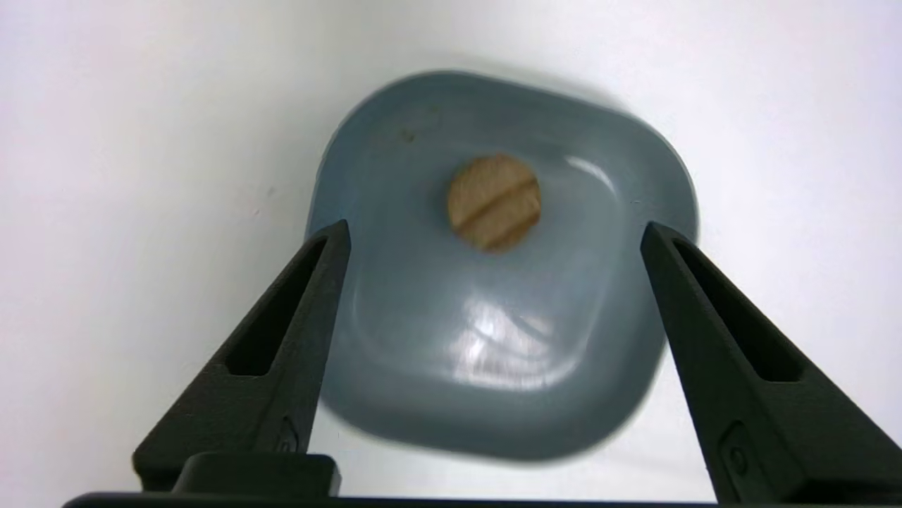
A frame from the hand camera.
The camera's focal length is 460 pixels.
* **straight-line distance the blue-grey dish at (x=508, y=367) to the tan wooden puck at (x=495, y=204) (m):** 0.073
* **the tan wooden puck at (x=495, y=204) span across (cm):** 3.3
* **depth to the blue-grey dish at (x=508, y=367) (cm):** 19.3
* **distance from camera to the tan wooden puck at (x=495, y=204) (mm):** 160
